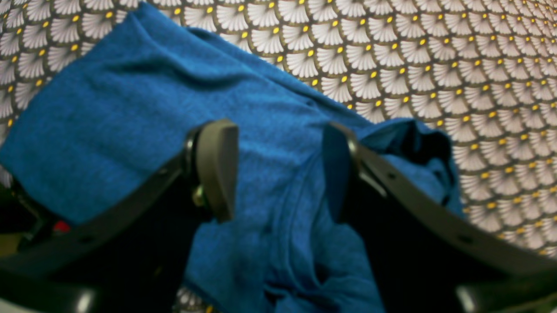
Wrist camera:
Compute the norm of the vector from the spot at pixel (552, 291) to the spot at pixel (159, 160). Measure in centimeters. Somewhere around 17.3 cm.
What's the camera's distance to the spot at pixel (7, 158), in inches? I'd estimate 6.2 in.
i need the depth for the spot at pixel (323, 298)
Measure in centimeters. Roughly 15.6 cm from the viewpoint.
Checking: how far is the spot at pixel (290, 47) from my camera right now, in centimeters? Looks like 21.2 cm.
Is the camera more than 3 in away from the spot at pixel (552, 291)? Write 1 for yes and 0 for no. 0
